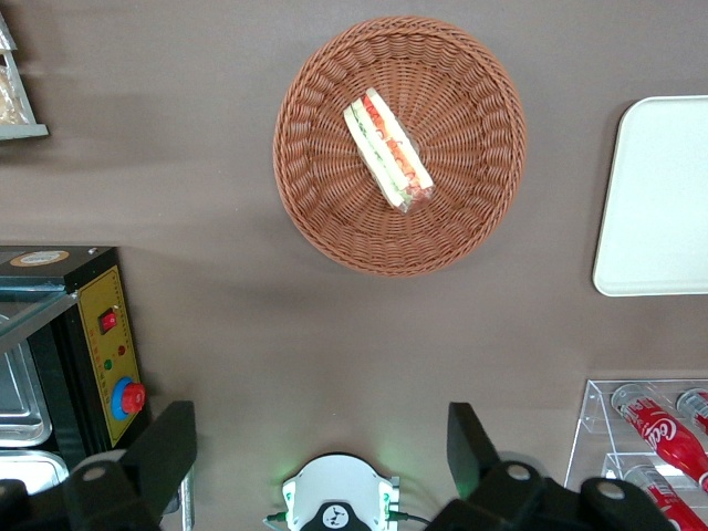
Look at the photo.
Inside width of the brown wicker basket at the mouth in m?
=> approximately 0.27 m
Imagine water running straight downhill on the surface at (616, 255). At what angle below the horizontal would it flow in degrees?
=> approximately 0°
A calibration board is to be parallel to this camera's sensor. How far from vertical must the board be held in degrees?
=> approximately 70°
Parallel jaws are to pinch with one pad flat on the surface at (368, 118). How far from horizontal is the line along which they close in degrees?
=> approximately 44°
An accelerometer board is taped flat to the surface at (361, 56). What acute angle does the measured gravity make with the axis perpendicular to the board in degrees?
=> approximately 60°
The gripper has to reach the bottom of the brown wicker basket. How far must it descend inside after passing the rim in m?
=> approximately 0.04 m
